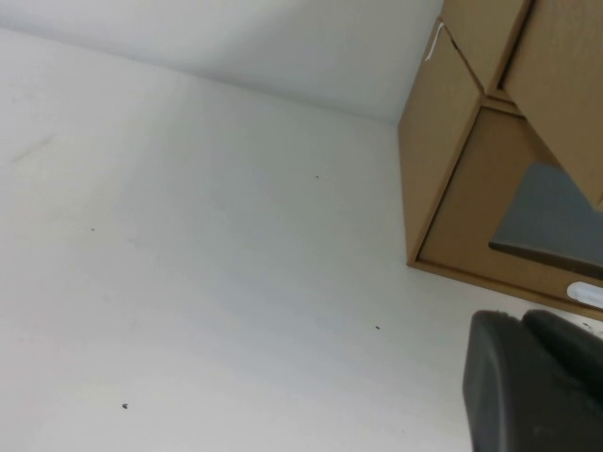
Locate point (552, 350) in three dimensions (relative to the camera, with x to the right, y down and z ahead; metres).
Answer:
(0.043, 0.020, 0.097)

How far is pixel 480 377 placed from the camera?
10.7 cm

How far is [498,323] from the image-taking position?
0.353 feet

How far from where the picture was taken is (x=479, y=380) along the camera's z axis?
0.109 meters

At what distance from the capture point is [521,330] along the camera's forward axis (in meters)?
0.104

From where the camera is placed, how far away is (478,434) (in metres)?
0.109

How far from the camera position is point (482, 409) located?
0.105 meters

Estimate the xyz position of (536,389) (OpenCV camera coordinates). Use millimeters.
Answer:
(36, 23, 86)

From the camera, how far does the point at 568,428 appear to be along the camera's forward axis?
76 mm

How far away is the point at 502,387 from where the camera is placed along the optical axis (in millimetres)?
88

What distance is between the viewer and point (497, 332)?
0.103 meters
